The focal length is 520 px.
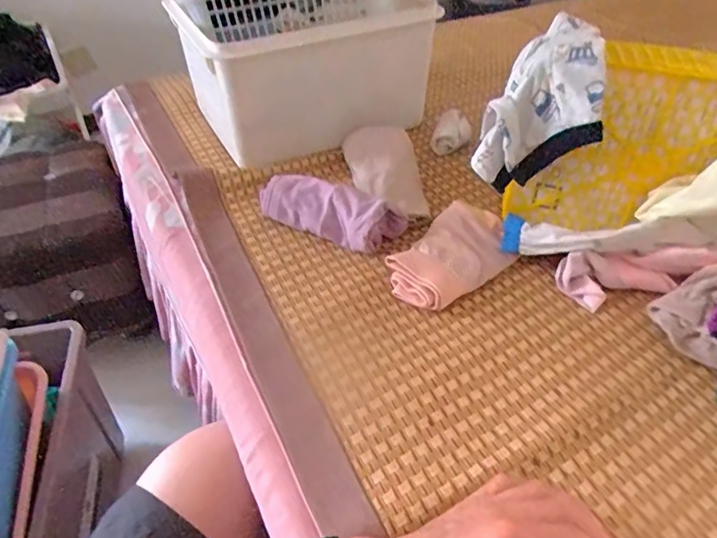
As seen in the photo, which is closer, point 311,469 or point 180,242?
point 311,469

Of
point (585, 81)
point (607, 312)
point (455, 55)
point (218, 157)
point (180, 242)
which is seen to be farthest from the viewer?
point (455, 55)

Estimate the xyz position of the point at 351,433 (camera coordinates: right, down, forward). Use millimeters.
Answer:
(-6, 145, 460)

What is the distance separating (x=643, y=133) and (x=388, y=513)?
446 mm

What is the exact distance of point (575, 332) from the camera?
53.9 cm

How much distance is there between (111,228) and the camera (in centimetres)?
119.8

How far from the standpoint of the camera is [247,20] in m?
0.663

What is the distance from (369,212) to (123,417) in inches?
36.19

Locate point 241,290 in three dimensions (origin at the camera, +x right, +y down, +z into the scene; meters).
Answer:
(-0.138, 0.026, 0.619)

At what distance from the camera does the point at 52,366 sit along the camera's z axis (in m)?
0.892

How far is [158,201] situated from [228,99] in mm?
177

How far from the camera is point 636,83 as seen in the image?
51.8 cm

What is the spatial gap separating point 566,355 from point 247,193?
0.472m

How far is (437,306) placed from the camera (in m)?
0.557

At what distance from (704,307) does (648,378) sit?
3.31 inches

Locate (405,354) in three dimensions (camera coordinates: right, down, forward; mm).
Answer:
(46, 85, 520)

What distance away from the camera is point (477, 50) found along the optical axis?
1176mm

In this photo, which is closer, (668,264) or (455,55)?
(668,264)

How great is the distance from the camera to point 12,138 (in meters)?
1.756

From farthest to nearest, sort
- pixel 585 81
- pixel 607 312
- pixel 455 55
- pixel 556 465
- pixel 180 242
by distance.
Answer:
pixel 455 55 > pixel 180 242 > pixel 607 312 > pixel 585 81 > pixel 556 465

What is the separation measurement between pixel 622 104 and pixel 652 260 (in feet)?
0.546

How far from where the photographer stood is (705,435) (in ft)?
1.479

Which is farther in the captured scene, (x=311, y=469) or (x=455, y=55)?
(x=455, y=55)
